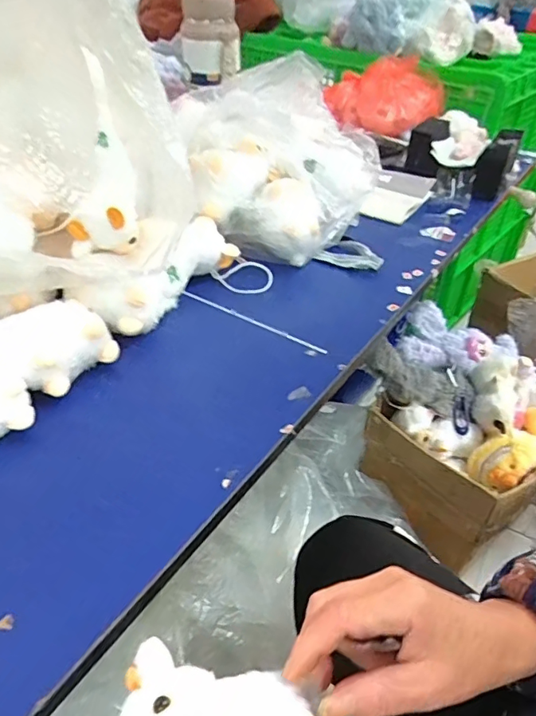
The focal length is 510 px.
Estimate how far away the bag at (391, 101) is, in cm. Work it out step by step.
Edges: (323, 97), (444, 97)
True size ≈ 21.8 cm
Size in the image = 444 − 323 = 121 px
Distance = focal length × true size / size in the image = 510 × 21.8 / 121 = 91.9 cm
